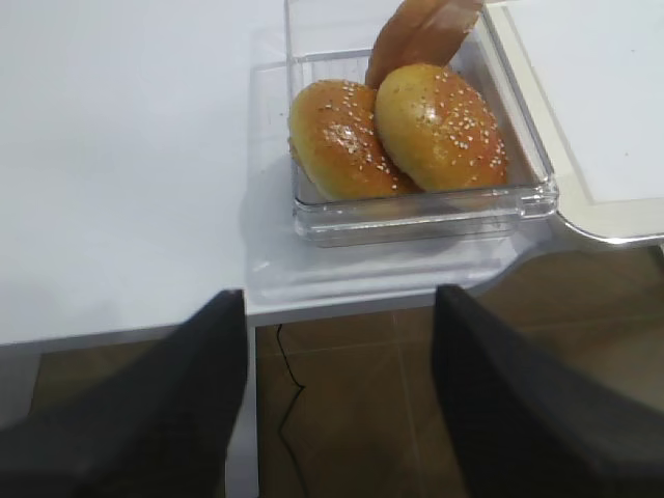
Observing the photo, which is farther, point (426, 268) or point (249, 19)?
point (249, 19)

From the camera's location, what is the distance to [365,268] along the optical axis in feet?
0.99

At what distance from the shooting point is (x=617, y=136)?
1.134ft

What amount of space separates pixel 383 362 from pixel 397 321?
0.328ft

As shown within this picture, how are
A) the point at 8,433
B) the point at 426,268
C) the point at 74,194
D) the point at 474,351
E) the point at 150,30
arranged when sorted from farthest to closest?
the point at 150,30, the point at 74,194, the point at 426,268, the point at 474,351, the point at 8,433

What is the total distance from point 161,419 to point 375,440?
103.1 centimetres

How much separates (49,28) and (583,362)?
1090mm

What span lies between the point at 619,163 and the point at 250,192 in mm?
242

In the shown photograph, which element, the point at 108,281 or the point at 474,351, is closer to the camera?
the point at 474,351

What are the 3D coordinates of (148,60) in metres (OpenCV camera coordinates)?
(-0.154, -0.138, 0.427)

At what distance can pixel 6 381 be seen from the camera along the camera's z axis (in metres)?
1.04

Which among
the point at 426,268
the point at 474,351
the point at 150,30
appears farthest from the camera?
the point at 150,30

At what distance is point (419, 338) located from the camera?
112.4cm

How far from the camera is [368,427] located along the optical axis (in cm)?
102.3

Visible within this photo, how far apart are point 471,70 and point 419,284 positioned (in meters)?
0.17

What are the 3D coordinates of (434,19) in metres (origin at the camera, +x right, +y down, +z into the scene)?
(0.061, -0.126, 0.311)

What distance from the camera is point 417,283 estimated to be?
0.965ft

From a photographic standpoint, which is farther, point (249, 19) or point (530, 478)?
point (249, 19)

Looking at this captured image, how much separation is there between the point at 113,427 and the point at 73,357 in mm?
1234

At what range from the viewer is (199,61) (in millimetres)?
422

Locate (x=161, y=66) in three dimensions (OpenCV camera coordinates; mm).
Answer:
(-141, -131, 421)

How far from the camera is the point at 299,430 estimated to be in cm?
103.0

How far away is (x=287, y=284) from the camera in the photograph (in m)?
0.30
